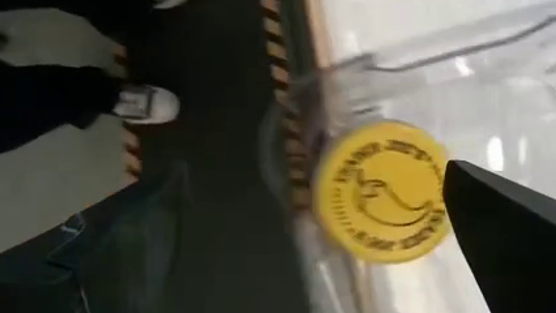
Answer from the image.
Question: How long is a straight line from the fingertips to the yellow-lidded jar at pixel (x=380, y=192), in centimetres?
Answer: Approx. 4.5 centimeters

